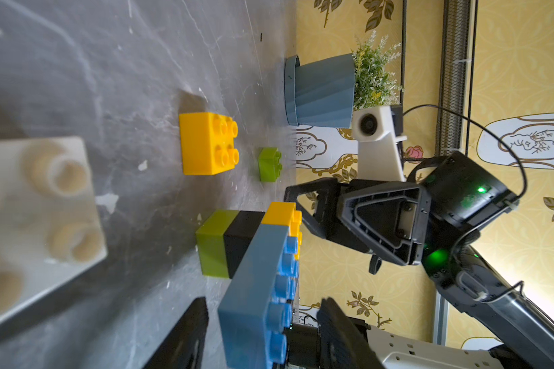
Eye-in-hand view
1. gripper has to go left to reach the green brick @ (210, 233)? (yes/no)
Yes.
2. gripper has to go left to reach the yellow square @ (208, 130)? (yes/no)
Yes.
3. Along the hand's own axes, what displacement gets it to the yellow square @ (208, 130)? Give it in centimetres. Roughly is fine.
Left by 3 cm / up by 6 cm / forward by 6 cm.
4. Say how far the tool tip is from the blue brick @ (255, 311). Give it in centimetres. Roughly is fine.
1 cm.
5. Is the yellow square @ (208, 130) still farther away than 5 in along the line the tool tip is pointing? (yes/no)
No.
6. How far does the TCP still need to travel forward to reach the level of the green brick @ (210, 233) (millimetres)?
50 mm.
